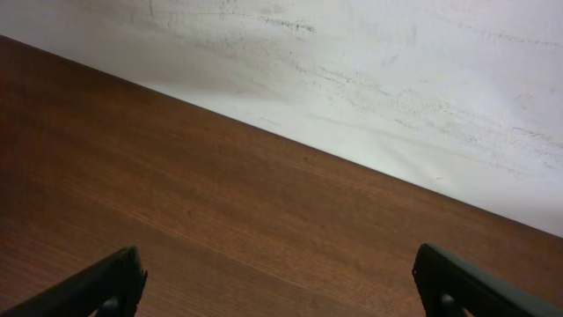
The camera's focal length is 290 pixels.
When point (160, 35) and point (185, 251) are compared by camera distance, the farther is point (185, 251).
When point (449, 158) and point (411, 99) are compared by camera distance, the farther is point (449, 158).
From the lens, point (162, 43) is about 26.6 cm away.
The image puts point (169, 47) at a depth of 26.9 cm.
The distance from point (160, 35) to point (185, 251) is 21.2 cm.
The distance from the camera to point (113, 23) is 26.5 cm.
